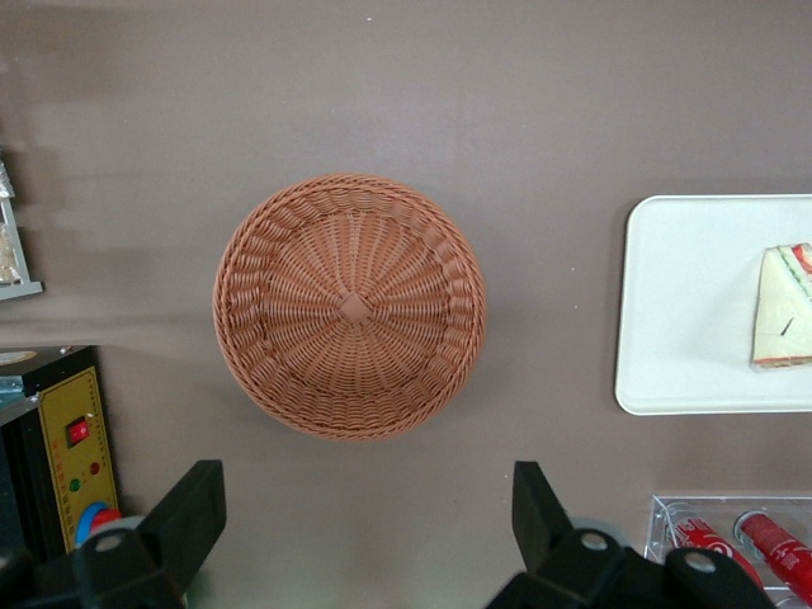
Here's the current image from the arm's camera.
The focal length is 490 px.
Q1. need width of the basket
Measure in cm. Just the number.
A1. 28.9

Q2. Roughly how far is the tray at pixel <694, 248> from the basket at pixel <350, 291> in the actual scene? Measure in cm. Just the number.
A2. 40.7

